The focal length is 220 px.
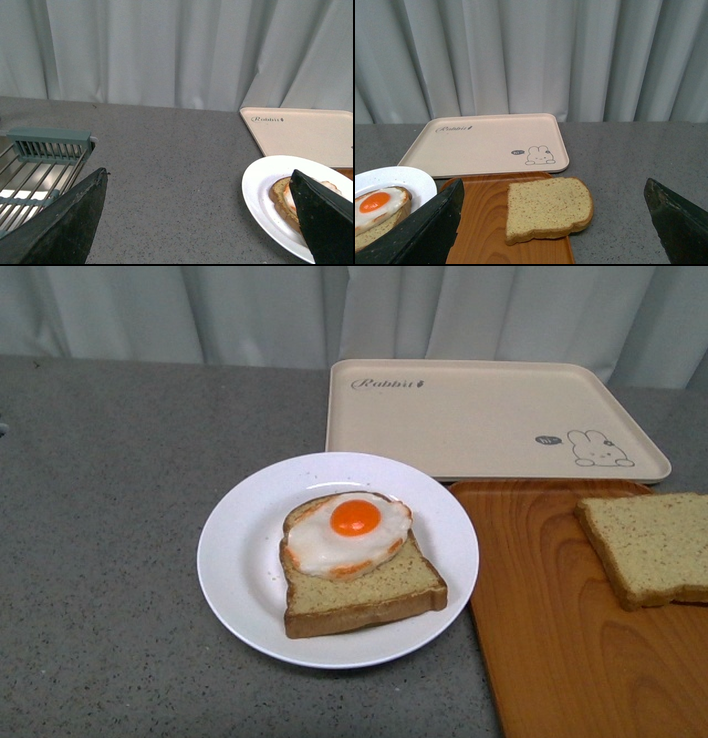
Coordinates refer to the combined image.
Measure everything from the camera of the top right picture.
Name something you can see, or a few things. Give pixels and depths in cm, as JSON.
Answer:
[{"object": "slice", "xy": [547, 209], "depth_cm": 35.4}]

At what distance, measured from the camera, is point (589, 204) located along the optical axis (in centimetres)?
35.4

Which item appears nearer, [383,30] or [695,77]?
[383,30]

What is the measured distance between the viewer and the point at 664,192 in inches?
3.40

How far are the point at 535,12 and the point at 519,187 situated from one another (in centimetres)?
41.1

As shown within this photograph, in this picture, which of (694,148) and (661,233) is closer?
(661,233)

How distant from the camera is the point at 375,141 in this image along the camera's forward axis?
0.591 metres

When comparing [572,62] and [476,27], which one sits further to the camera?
[572,62]

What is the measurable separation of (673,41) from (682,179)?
35.8 centimetres

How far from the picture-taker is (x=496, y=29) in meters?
0.534

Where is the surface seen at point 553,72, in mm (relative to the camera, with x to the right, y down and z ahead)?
(59, -172, 606)

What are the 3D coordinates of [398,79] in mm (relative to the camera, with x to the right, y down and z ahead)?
(-363, -151, 594)

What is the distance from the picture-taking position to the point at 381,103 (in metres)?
0.646

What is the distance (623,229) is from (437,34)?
1.904 ft

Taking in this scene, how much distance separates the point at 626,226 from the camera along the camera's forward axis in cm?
35.7

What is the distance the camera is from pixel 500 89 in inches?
24.56

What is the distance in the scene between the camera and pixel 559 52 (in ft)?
1.894

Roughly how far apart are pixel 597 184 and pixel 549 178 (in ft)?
0.347
